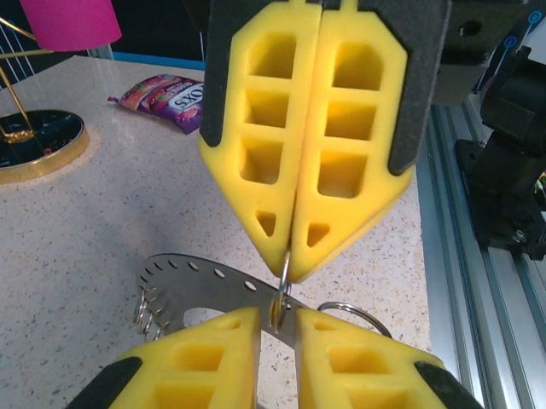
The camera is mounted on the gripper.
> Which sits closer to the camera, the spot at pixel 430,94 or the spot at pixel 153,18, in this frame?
the spot at pixel 430,94
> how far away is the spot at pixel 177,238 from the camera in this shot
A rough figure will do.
approximately 333 mm
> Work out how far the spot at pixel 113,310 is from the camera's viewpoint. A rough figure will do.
approximately 272 mm
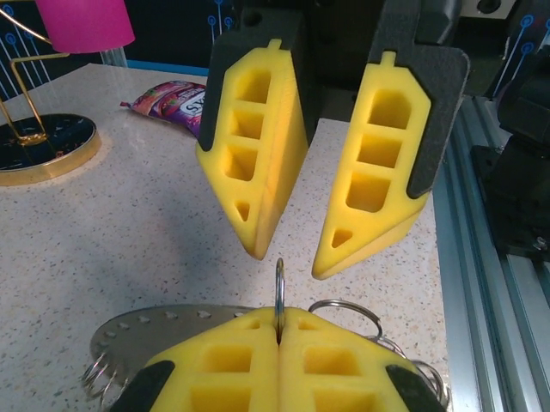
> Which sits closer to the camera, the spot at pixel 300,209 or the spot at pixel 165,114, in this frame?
the spot at pixel 300,209
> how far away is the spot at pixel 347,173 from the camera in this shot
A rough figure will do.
approximately 93 mm
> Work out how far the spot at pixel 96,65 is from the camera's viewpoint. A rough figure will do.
approximately 723 mm
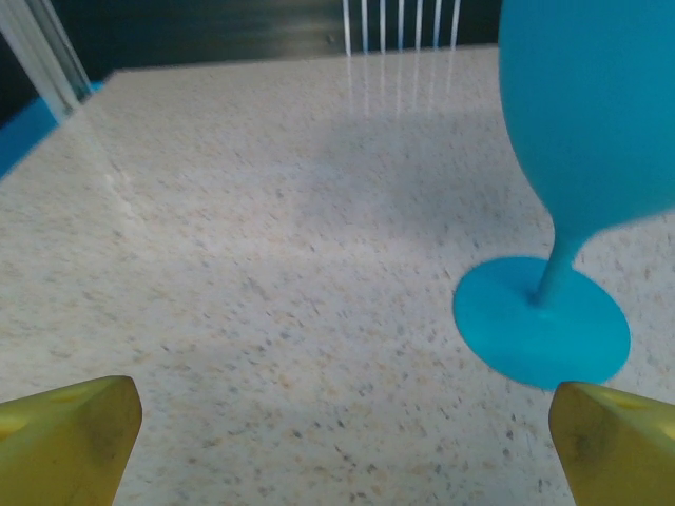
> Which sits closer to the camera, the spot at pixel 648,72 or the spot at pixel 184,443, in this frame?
the spot at pixel 648,72
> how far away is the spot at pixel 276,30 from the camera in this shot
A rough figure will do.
approximately 430 mm
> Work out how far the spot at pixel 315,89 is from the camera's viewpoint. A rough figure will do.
approximately 386 mm
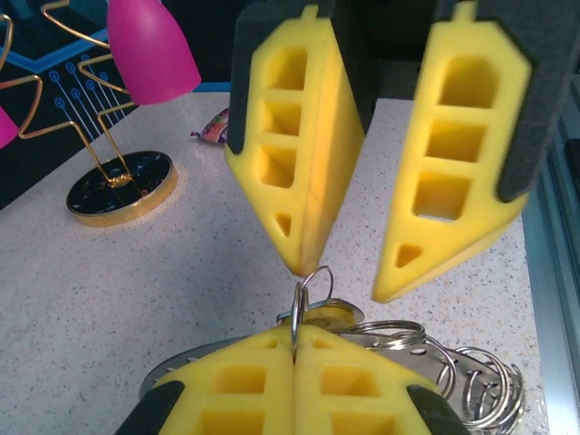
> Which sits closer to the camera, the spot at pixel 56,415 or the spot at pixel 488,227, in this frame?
the spot at pixel 488,227
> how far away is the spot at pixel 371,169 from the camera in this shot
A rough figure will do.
approximately 465 mm
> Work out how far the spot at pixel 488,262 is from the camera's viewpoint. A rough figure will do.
approximately 329 mm
